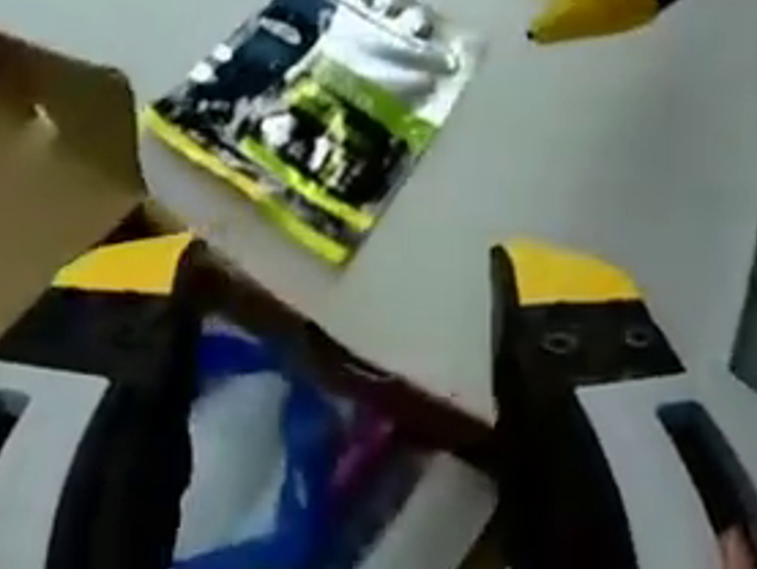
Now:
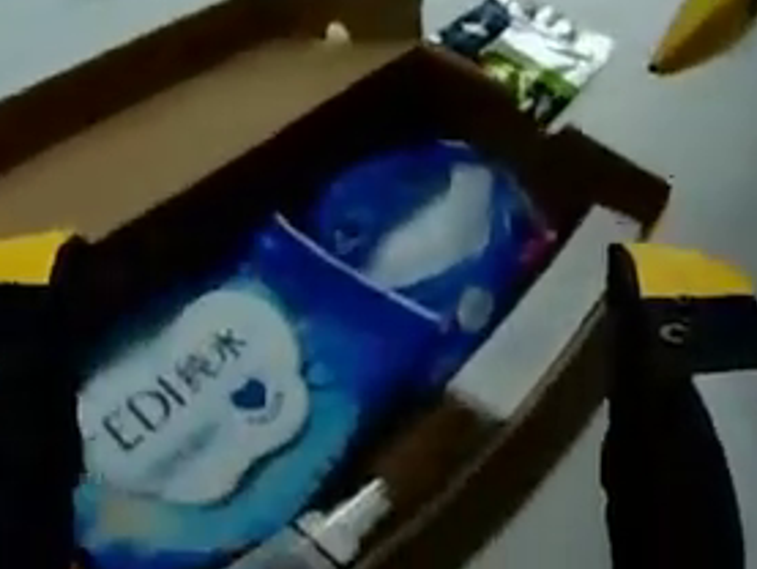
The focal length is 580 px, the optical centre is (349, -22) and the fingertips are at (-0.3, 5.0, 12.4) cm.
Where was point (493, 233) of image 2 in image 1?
[292, 475]
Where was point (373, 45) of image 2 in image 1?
[86, 168]
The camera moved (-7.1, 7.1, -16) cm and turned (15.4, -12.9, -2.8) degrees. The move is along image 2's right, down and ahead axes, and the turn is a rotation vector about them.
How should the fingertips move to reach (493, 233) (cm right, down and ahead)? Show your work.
Match in image 1: (292, 475)
Lens distortion: too large to triangulate
Depth: about 24.5 cm
Right of the camera: about 6.6 cm
Down from the camera: about 11.8 cm
Offset = (right, down, depth) - fingertips = (6.6, 11.8, 24.5) - (-0.3, 5.0, 12.4) = (6.9, 6.8, 12.1) cm
If I closed now, would that point be between the fingertips? no
